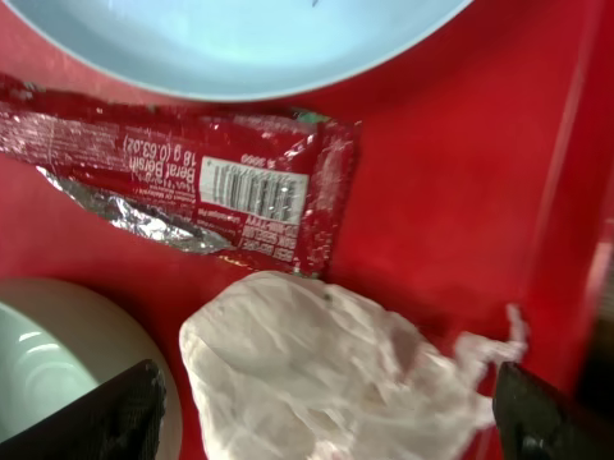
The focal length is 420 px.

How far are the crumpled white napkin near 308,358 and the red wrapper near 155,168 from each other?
Best guess: 7.3 centimeters.

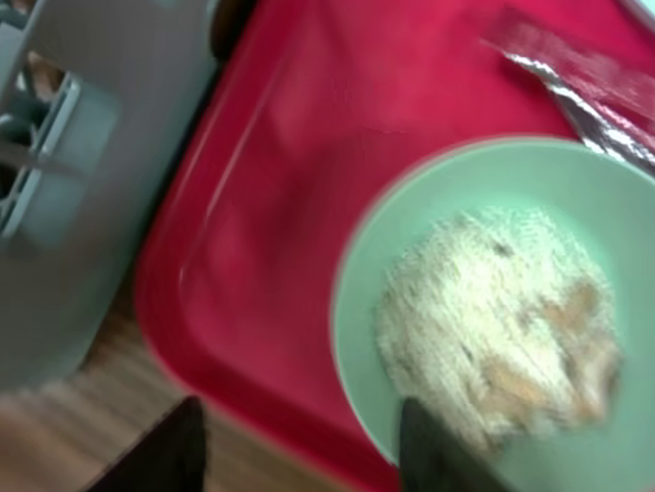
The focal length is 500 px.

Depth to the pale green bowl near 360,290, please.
Close to 18.6 centimeters.

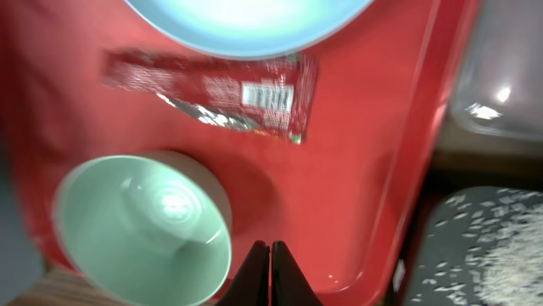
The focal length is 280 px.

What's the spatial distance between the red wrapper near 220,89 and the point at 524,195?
21.6 centimeters or so.

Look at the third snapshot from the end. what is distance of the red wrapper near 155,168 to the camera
The depth is 12.9 centimeters.

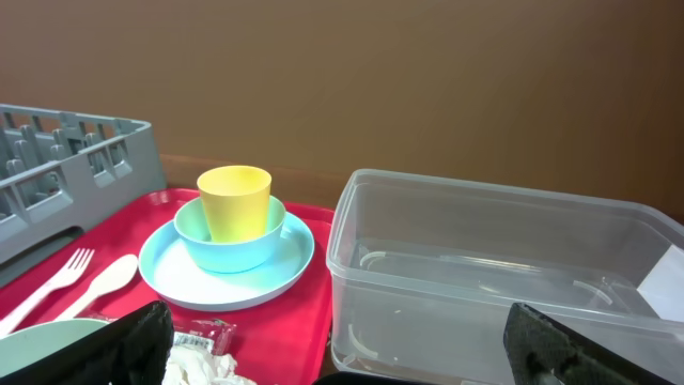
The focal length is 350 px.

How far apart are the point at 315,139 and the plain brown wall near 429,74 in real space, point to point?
I'd say 21.4 centimeters.

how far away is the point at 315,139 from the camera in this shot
Around 60.7 centimeters.

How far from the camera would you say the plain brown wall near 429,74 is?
Approximately 53.3 centimeters.

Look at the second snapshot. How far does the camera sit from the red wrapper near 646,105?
18.7 centimeters.

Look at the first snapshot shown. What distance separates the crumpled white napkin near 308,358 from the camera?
Roughly 10.6 centimeters from the viewpoint.

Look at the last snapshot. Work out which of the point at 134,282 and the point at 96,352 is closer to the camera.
Closer: the point at 96,352

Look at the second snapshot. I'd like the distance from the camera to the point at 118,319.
22.5 centimeters, roughly.

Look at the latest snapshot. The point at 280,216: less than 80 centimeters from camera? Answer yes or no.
yes

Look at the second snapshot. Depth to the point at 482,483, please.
Looks like 6.4 centimeters.

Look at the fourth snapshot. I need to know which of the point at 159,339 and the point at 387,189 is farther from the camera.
The farther one is the point at 387,189.

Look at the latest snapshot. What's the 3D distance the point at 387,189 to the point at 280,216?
12.3 centimeters or so.

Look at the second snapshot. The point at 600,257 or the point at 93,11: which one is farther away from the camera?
Farther: the point at 600,257

